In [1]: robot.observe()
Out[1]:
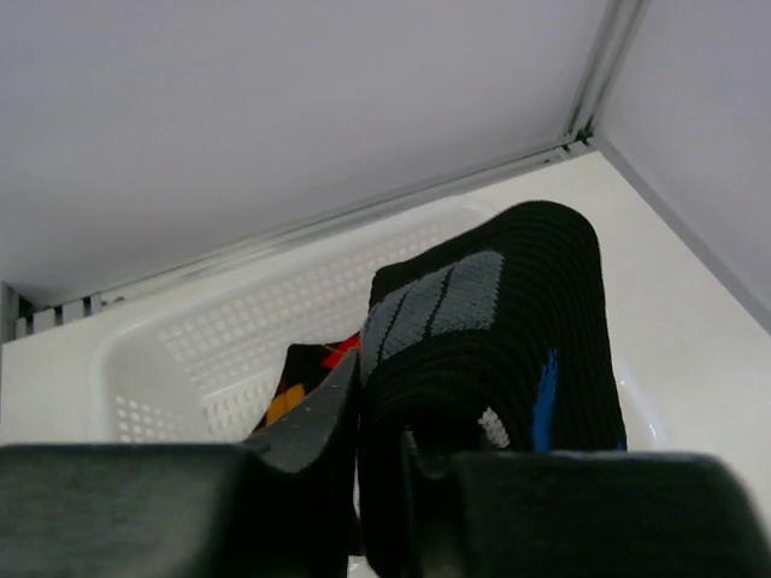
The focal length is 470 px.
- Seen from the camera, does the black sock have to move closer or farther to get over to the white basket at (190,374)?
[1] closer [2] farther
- [2]
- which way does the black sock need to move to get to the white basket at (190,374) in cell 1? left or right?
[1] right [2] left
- [2]
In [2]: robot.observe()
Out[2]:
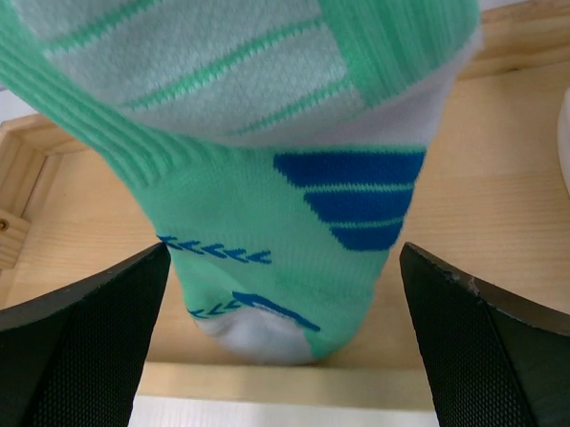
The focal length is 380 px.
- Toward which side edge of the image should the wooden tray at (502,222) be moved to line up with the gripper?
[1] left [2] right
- [1]
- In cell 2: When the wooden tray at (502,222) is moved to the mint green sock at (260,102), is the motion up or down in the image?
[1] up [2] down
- [1]
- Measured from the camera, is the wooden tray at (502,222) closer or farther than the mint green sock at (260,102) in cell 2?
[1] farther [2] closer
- [1]
